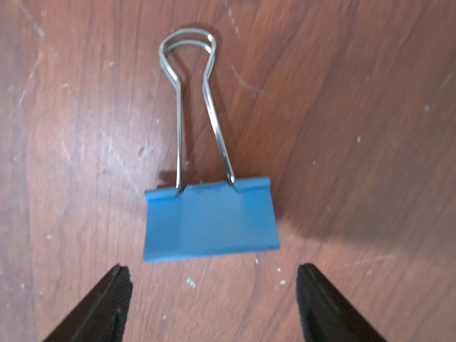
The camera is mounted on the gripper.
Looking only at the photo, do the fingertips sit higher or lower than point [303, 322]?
higher
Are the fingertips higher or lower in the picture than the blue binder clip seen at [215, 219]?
lower
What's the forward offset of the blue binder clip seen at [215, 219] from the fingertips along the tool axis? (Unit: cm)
about 0.8 centimeters
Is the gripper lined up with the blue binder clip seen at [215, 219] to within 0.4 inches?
no
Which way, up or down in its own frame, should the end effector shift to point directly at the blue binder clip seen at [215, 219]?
up
